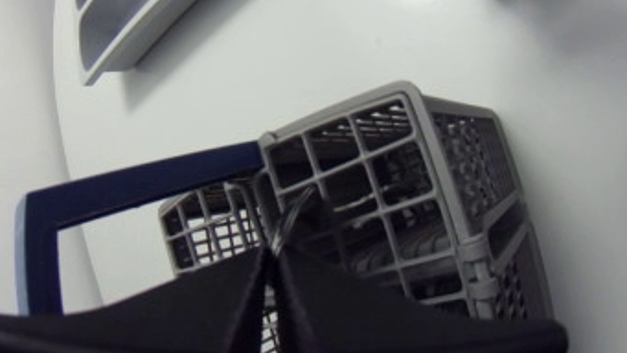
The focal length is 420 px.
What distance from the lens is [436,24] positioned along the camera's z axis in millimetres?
224

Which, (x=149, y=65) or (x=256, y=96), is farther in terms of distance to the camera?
(x=149, y=65)

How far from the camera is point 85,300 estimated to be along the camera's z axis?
54.5cm

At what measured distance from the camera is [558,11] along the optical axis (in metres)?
0.18

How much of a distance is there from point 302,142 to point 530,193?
0.14 m

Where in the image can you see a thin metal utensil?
[291, 223]

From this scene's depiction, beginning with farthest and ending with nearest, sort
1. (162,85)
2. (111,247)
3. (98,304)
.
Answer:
(98,304)
(111,247)
(162,85)

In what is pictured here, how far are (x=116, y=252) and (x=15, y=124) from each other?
0.995ft

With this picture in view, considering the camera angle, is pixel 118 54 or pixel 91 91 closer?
pixel 118 54

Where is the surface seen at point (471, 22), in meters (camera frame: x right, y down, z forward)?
(0.091, -0.084, 0.212)

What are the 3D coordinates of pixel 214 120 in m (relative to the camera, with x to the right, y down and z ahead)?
(-0.085, -0.048, 0.350)

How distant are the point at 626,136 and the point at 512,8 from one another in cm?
9.2

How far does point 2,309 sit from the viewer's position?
443mm

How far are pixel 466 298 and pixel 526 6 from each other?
166 millimetres

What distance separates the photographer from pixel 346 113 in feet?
0.41

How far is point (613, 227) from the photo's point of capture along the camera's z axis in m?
0.18

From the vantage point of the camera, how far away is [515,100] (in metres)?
0.20

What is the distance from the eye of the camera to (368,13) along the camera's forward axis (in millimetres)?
250
